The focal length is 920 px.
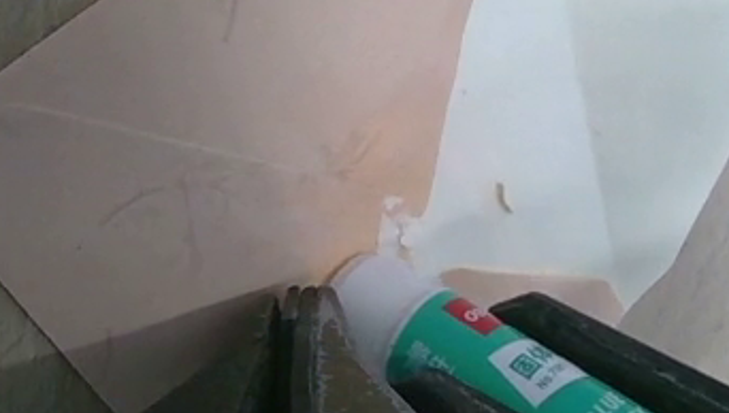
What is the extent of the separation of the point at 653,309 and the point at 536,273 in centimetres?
7.4

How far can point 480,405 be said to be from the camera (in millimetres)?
133

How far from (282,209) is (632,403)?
6.0cm

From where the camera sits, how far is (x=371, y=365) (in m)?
0.148

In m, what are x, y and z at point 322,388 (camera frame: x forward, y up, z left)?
(0.100, -0.019, 0.005)

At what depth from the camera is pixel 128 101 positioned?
0.121 meters

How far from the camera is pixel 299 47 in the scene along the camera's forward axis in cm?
13.8

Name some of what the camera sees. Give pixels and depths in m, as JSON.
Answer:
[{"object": "salmon envelope", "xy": [280, 122], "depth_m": 0.140}]

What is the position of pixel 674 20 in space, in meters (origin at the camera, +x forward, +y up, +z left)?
(0.213, 0.044, -0.072)

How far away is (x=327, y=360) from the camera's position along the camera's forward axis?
108 mm

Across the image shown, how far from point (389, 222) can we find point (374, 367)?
2.8cm

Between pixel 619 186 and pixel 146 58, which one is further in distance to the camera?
pixel 619 186

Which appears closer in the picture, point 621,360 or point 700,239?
point 621,360

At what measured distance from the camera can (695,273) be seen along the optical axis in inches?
10.88

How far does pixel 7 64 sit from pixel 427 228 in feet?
0.286

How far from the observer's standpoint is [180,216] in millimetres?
133

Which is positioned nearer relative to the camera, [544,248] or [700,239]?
[544,248]

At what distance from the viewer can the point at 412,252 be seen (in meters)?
0.171
